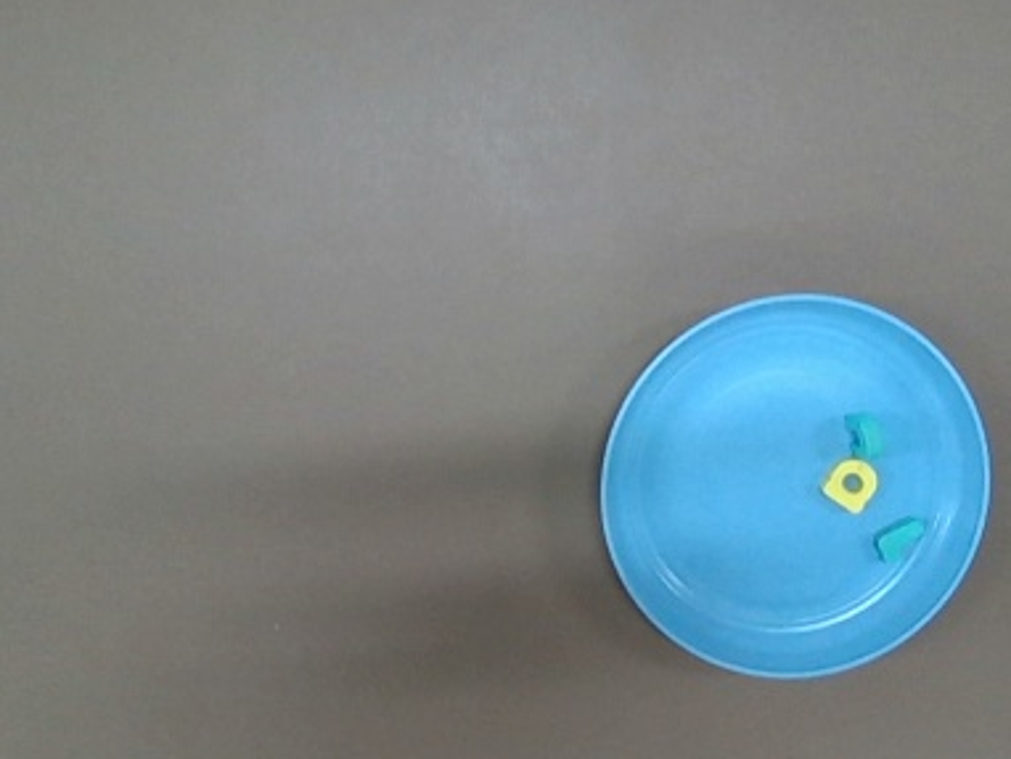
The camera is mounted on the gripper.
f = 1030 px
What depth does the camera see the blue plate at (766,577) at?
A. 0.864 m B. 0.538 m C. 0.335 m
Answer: B
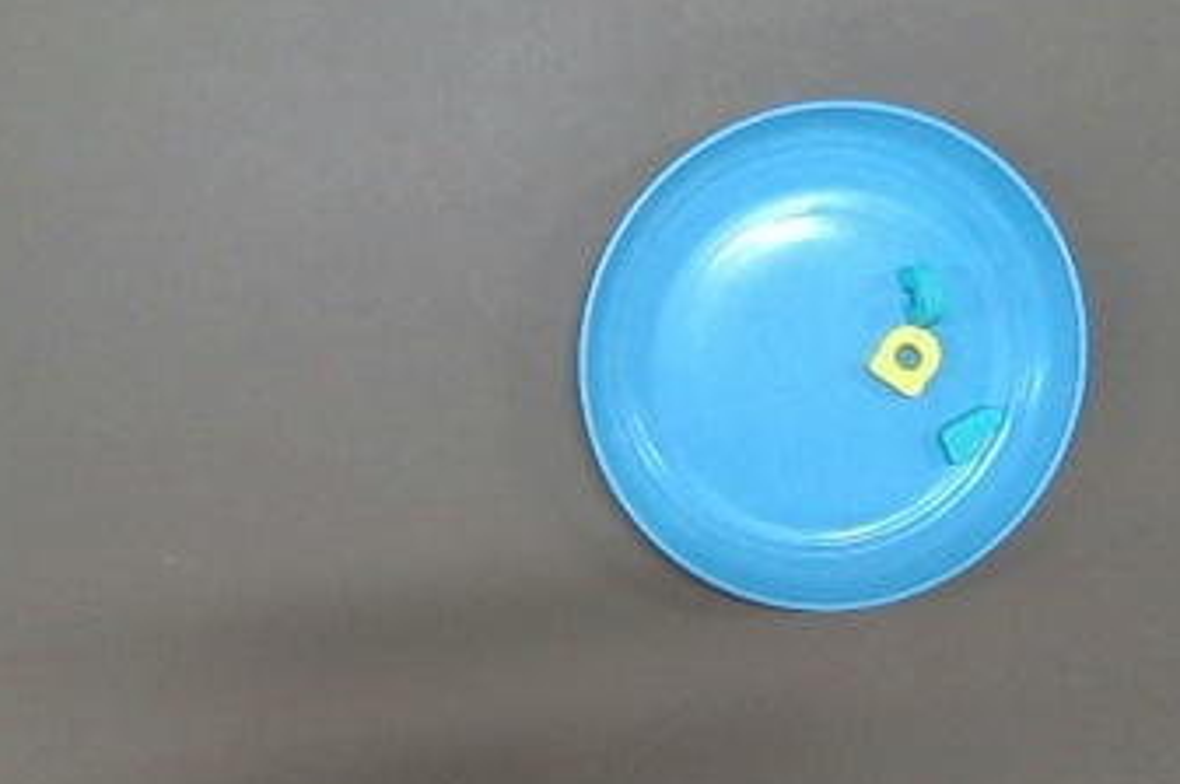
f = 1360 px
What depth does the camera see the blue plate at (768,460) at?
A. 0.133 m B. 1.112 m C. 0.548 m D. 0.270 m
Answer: C
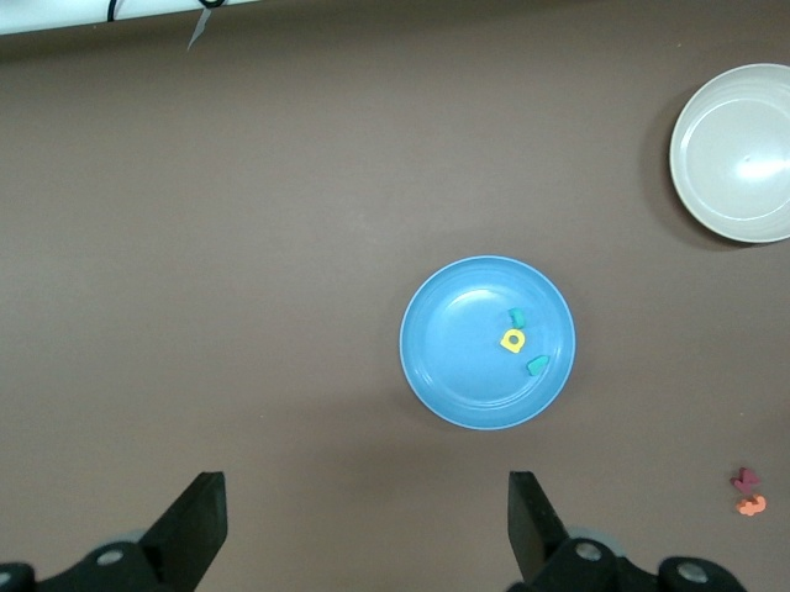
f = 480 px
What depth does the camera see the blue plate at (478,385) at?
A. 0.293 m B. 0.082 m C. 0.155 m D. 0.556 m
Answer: D
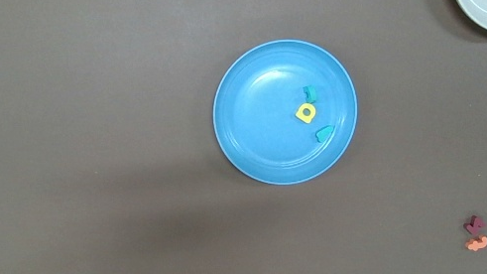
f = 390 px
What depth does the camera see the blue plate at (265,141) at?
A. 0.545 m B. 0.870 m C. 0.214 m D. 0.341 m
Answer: A
